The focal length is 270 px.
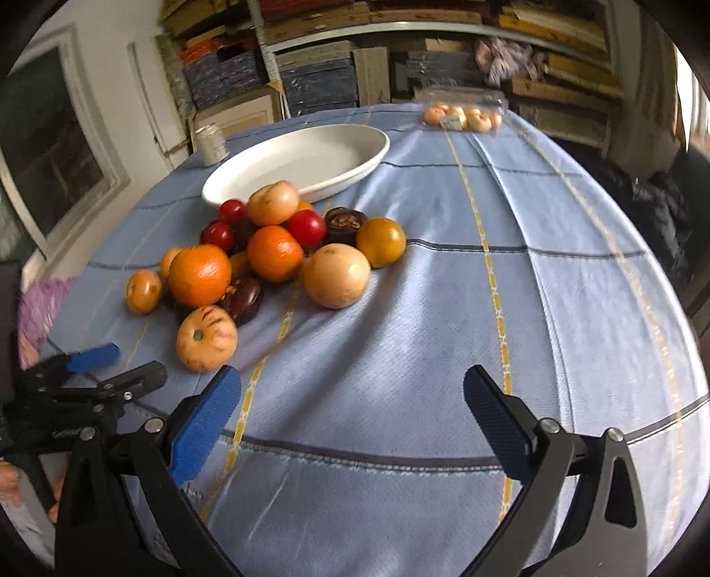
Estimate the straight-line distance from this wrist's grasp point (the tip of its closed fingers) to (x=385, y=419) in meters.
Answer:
0.038

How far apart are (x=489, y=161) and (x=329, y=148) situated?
24.4cm

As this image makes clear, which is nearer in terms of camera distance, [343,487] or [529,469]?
[529,469]

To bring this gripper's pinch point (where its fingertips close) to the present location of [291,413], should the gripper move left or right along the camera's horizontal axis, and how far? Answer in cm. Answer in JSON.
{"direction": "left", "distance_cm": 3.6}

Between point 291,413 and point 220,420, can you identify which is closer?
point 220,420

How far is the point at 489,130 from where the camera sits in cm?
39.4

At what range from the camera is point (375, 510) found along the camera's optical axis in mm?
103

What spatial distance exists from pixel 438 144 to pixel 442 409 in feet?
1.259

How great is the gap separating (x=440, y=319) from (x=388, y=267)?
5.9cm

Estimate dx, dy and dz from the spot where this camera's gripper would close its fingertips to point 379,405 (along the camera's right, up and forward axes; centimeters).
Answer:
(1.5, -2.6, 1.3)

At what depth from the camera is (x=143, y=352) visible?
0.194 meters

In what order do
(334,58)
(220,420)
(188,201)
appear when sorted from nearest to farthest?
(220,420) < (188,201) < (334,58)

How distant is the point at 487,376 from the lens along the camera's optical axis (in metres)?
0.091

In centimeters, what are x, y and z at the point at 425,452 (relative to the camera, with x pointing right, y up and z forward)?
(3.9, -8.3, 12.0)

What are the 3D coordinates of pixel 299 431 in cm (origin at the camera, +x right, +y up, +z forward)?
(-2.9, -7.8, 13.7)

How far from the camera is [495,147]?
341 millimetres

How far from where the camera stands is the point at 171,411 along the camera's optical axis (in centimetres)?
15.3

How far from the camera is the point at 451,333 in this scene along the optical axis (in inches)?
6.46

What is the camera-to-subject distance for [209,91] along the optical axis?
3.857ft

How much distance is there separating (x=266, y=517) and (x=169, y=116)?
186.4cm

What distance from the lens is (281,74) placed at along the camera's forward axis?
3.534ft

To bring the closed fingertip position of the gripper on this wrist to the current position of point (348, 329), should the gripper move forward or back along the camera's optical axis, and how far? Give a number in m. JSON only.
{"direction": "forward", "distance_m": 0.049}

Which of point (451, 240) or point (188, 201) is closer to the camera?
point (451, 240)

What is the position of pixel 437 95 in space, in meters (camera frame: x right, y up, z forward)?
(0.171, 0.386, 0.413)

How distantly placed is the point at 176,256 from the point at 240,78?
1627 millimetres

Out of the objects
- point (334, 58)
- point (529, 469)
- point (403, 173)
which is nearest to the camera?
point (529, 469)

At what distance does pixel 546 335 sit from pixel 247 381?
0.659ft
